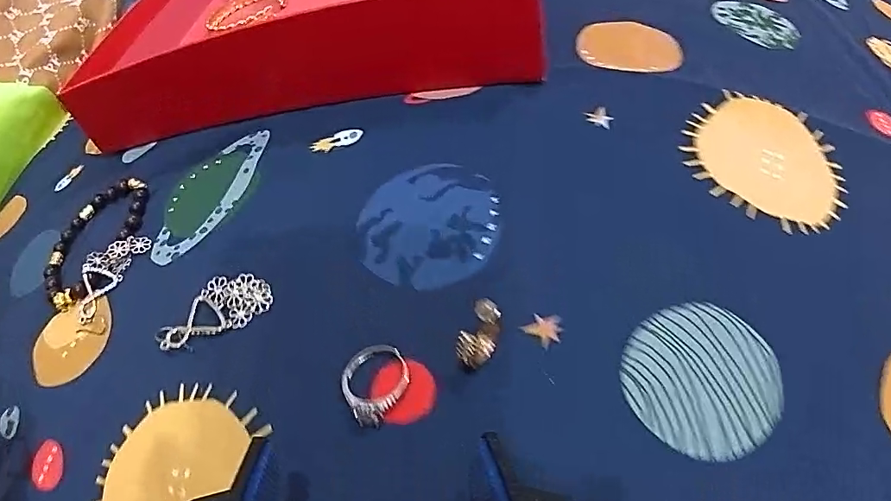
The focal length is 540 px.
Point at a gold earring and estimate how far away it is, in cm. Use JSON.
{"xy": [476, 349], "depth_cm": 14.8}
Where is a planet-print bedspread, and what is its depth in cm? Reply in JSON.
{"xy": [763, 236], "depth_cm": 14.3}
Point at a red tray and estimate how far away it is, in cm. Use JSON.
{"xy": [356, 29], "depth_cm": 19.2}
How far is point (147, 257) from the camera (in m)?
0.21
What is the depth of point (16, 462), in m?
0.18
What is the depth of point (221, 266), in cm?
19.9
